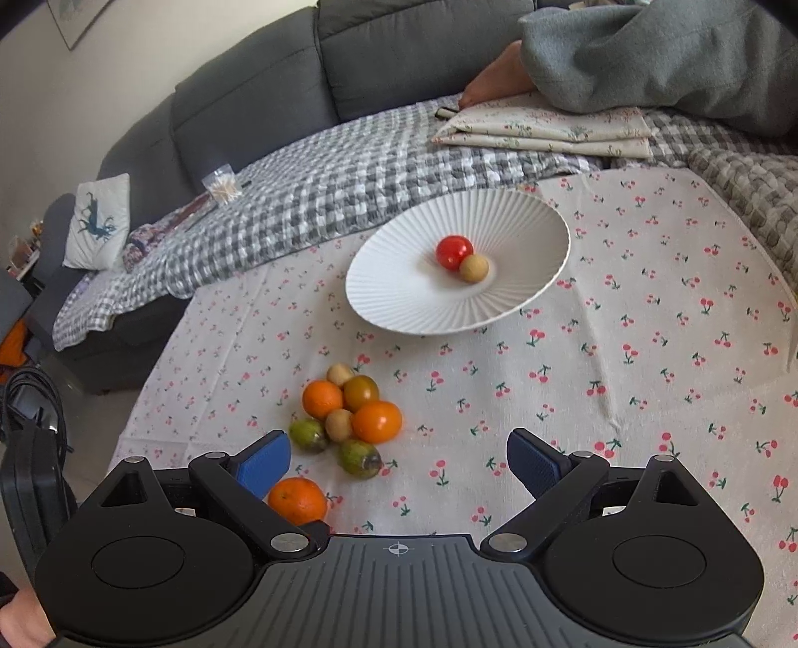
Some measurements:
**Question:** Is the orange tomato at (x=378, y=421)'s width bigger than 60 millimeters?
[A] No [B] Yes
**Answer:** [A] No

**Question:** How far away from the viewer does the white ribbed plate sit?
[A] 366 millimeters [B] 637 millimeters
**Answer:** [A] 366 millimeters

**Question:** So how far away from us is the orange tomato at (x=378, y=421) in this picture?
[A] 263 millimeters [B] 127 millimeters [C] 1126 millimeters [D] 544 millimeters
**Answer:** [A] 263 millimeters

